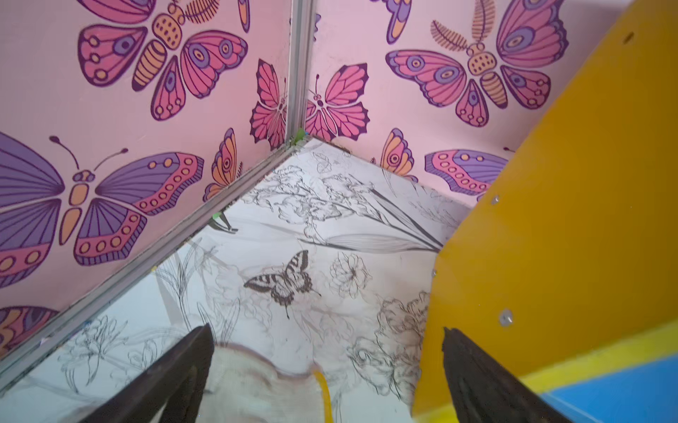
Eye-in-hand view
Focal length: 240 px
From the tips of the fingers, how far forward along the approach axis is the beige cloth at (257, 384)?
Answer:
0.063 metres
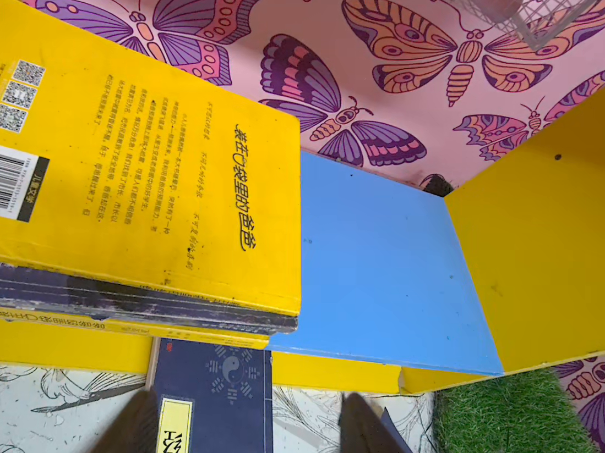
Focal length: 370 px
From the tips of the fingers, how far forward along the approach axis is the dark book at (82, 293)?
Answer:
0.085 metres
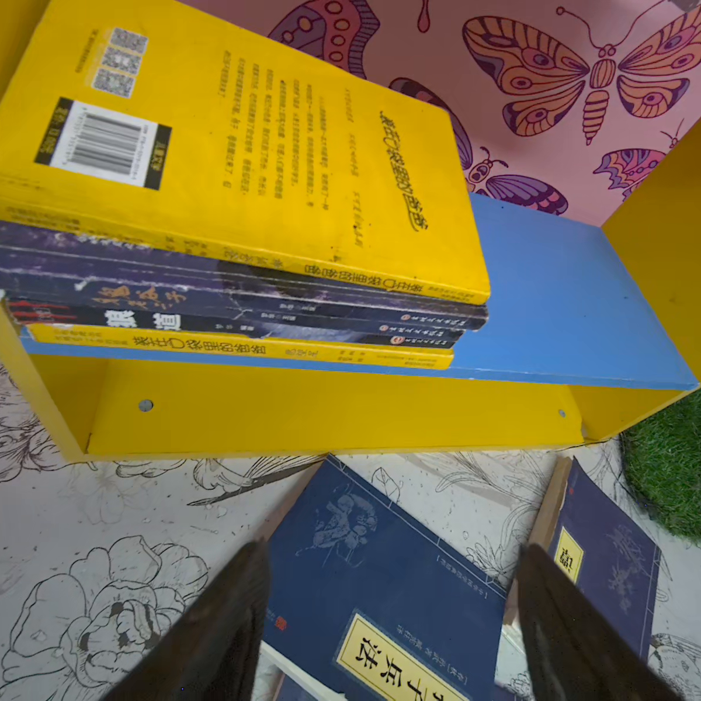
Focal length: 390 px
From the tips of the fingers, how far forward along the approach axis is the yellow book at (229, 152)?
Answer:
0.127 metres
